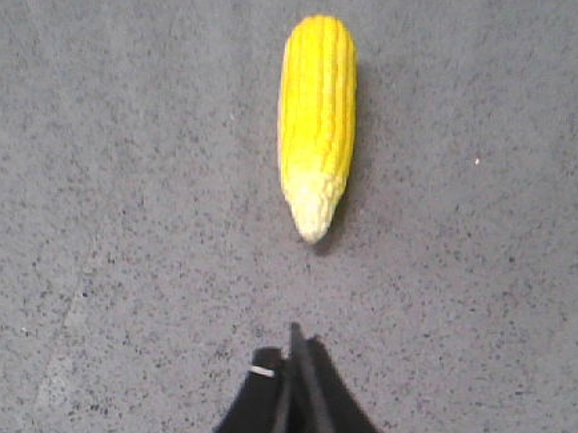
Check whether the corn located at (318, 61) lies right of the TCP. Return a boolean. True
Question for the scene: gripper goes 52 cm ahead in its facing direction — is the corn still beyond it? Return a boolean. False
